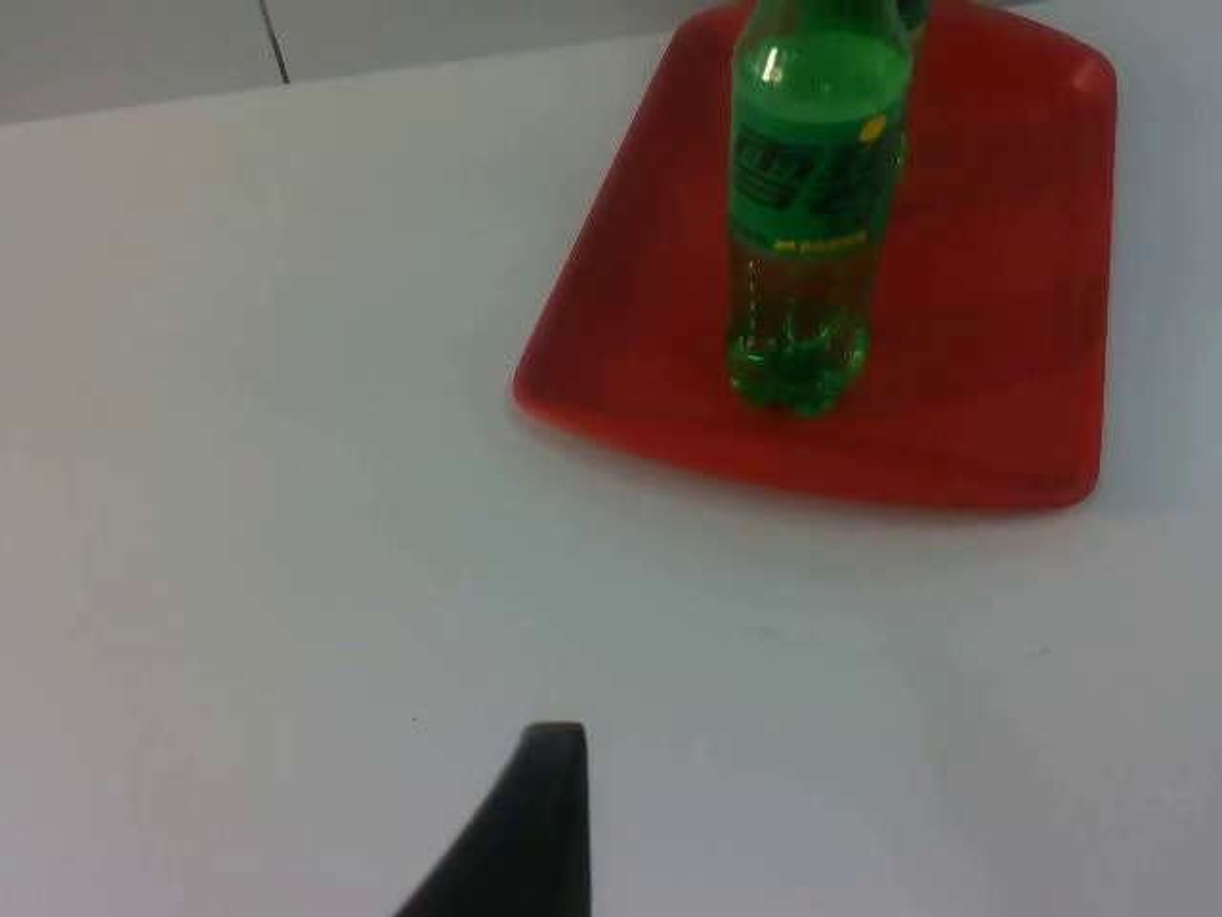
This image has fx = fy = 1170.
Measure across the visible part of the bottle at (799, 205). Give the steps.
Physical size ≈ 6.0 cm
Edge pixels: (730, 203), (888, 209)
Size in the image = √((888 - 730)² + (209 - 203)²) = 158 px
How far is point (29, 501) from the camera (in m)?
0.515
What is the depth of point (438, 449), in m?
0.524
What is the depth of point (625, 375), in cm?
54.3
